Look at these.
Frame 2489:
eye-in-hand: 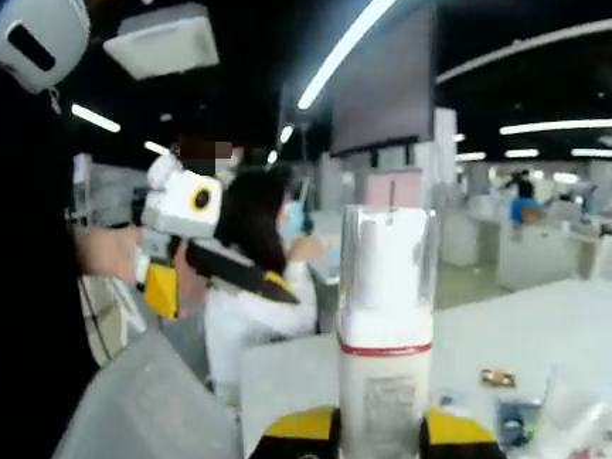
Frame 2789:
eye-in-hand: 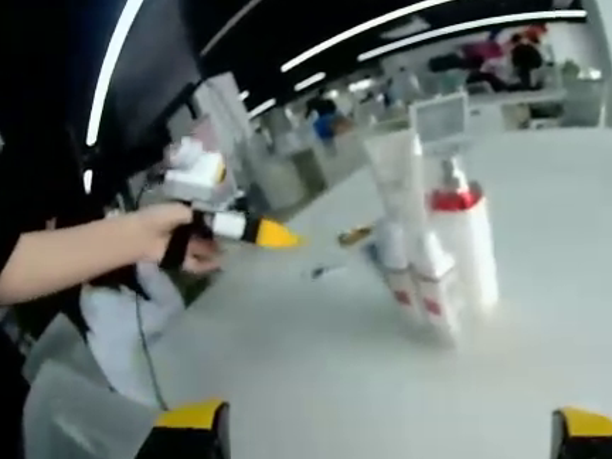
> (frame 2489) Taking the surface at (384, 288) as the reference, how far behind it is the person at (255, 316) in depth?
67.3cm
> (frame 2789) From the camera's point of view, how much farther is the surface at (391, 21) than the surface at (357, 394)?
363.7cm
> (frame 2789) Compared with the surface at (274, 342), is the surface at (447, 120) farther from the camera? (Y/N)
Y
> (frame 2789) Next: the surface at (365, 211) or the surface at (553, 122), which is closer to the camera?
the surface at (365, 211)
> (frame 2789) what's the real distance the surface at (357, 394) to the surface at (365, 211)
46.1cm
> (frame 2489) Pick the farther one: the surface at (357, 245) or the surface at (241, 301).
the surface at (241, 301)
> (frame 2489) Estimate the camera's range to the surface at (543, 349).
43.8cm
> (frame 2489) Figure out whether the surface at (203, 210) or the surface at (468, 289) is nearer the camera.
the surface at (203, 210)
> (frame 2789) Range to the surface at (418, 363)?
23.5cm
